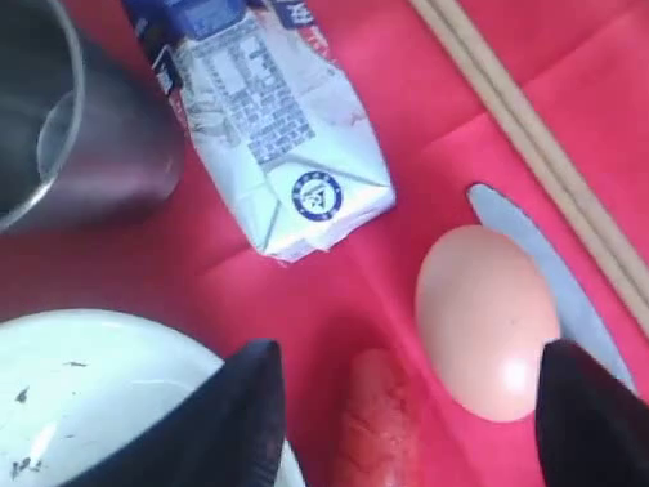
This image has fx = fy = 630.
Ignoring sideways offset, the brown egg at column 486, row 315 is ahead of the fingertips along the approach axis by 5.7 cm.
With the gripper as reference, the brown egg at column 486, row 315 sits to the right.
